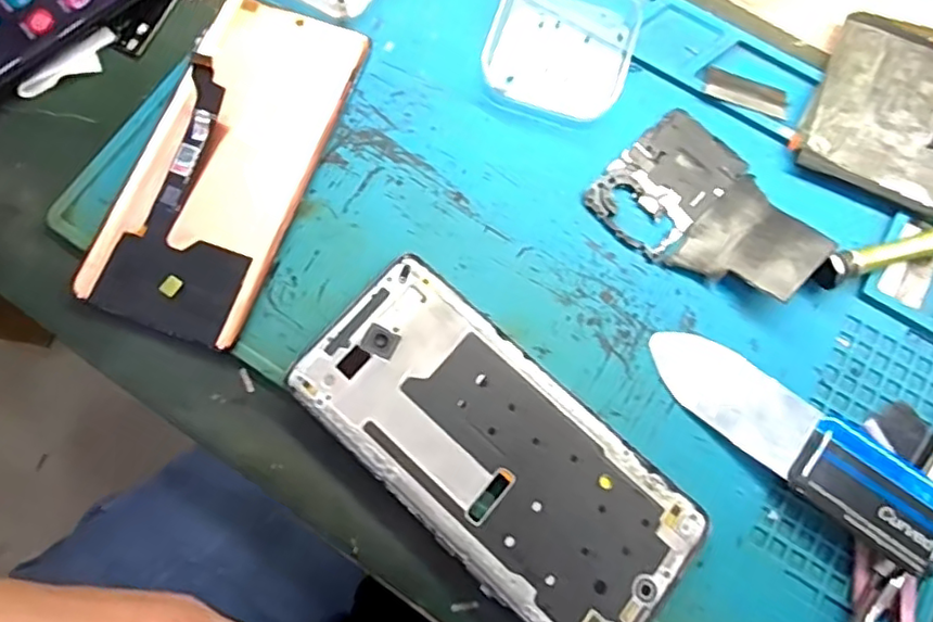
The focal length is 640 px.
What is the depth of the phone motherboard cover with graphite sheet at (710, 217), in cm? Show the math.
Endpoints: (626, 148), (791, 298)
Physical size ~ 9.5 cm
Size in the image = sqrt((791 - 626)**2 + (298 - 148)**2) = 223 px
Distance from the camera = focal length * physical size / size in the image = 640 * 9.5 / 223 = 27.3 cm
